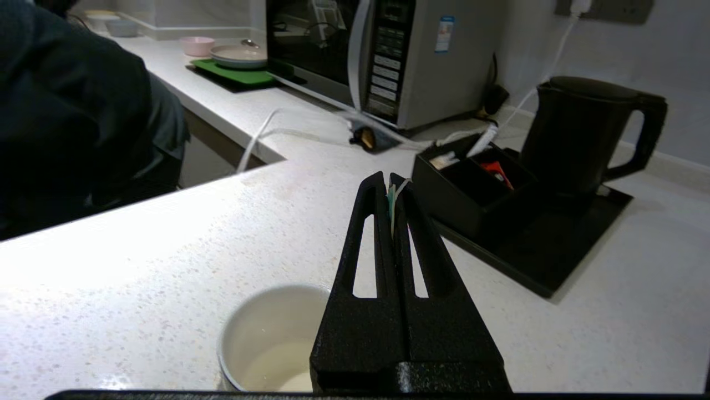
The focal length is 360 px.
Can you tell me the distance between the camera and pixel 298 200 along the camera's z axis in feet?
1.71

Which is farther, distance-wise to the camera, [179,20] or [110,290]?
[179,20]

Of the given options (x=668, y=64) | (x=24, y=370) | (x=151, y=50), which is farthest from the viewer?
(x=151, y=50)

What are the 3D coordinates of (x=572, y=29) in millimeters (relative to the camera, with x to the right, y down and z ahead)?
(451, -365, 743)

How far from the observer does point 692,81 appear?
688 mm

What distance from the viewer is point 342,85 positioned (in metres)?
0.78

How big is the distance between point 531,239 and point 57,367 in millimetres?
522

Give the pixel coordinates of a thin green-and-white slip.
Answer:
(391, 199)

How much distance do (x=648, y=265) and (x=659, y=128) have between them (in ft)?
0.65

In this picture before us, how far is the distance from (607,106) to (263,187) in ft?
1.59

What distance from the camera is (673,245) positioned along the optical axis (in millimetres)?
531

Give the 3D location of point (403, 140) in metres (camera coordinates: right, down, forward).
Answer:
(0.096, -0.129, 0.712)

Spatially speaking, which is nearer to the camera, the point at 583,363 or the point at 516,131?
the point at 583,363

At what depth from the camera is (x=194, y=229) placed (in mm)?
441

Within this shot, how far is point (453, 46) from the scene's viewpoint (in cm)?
71.5

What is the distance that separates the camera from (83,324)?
0.32m

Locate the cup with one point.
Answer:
(272, 333)

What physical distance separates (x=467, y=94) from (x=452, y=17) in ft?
0.68

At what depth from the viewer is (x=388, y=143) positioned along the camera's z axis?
695 millimetres
